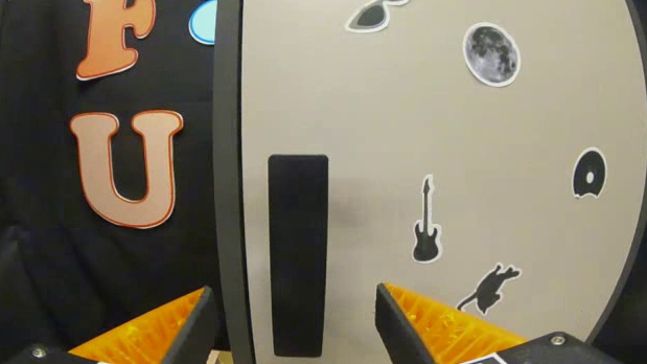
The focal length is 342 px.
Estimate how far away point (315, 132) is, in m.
0.18
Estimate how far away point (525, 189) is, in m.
0.18
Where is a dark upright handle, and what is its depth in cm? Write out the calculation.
Pixel: (298, 254)
Edges: (270, 256), (326, 256)
Span in pixels = 326 - 270 = 56 px
Physical span ≈ 3.0 cm
Distance from the camera = focal length · physical span / span in pixels = 342 · 3.0 / 56 = 18.3 cm
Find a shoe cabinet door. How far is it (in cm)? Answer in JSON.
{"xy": [438, 146], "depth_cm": 18.5}
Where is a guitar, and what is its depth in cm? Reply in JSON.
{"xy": [425, 221], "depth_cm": 18.8}
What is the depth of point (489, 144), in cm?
18.4
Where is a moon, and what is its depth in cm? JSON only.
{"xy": [490, 54], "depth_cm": 18.2}
